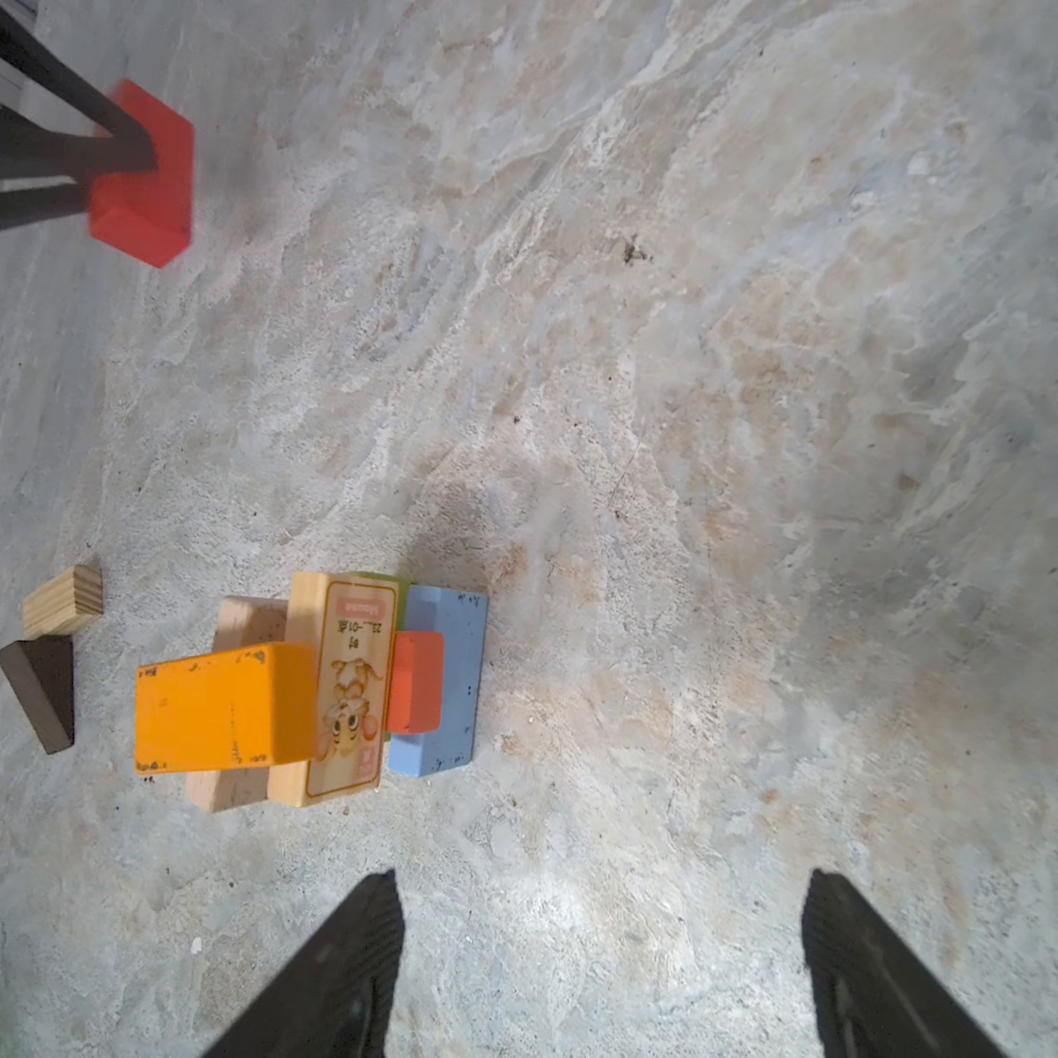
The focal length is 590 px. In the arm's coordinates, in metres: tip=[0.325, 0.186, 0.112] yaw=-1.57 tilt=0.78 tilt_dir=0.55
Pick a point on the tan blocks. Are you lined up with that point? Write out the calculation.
Tan blocks: at (345, 642)
Spot straight below the gripper: (741, 801)
Offset right in the image ≈ -0.095 m
Offset up in the image ≈ 0.045 m
Image right, in the arm's axes = (cos(yaw), sin(yaw)) = (cos(-1.57), sin(-1.57)) = (0.001, -1.000)
Image up, in the arm's axes = (-sin(yaw), cos(yaw)) = (1.000, 0.001)
Move = offset right × image right + offset up × image up = -0.095 × (0.001, -1.000) + 0.045 × (1.000, 0.001) = (0.045, 0.095) m
New position = tip + move = (0.325, 0.186) + (0.045, 0.095) = (0.370, 0.281) m
Distance to move = √(0.045² + 0.095²) = 0.105 m
Lined up (within 0.02 m)? 0.105 ≥ 0.02, so no
